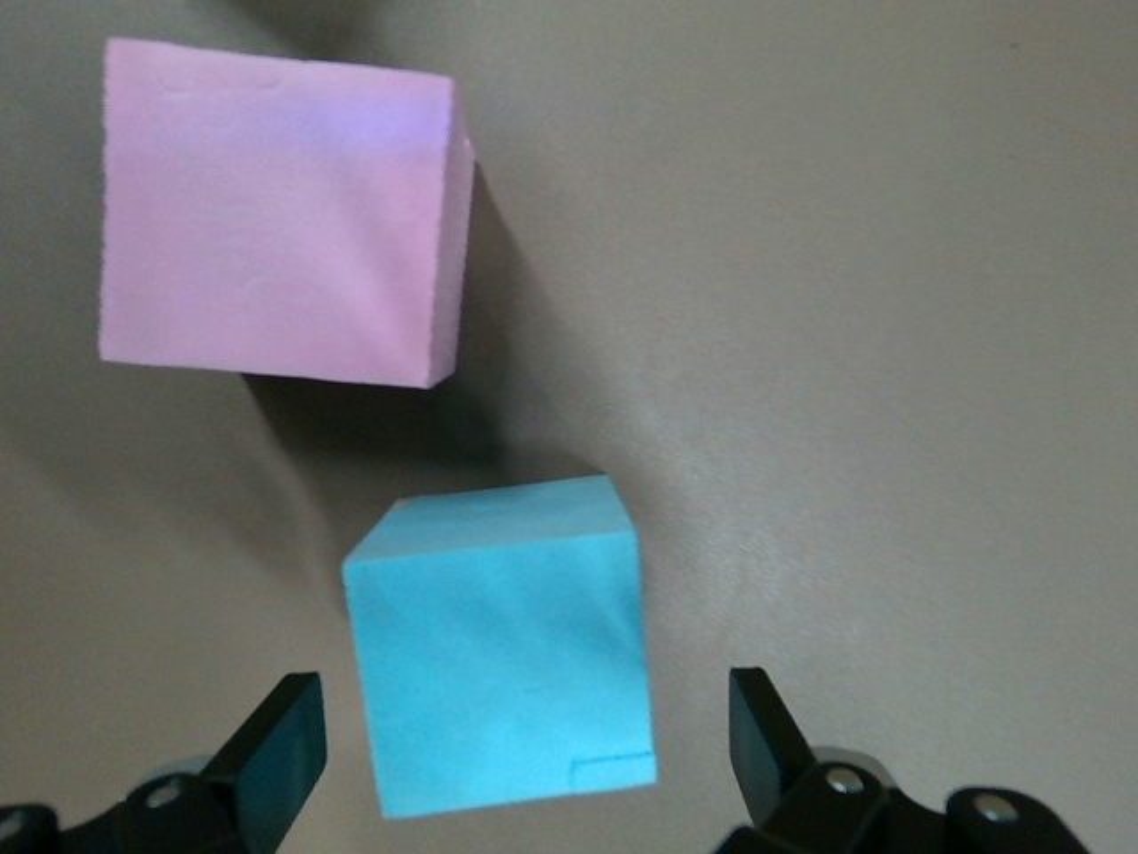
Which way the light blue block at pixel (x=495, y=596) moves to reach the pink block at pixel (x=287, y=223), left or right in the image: left.
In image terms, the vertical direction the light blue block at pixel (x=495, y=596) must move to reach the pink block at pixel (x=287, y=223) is up.
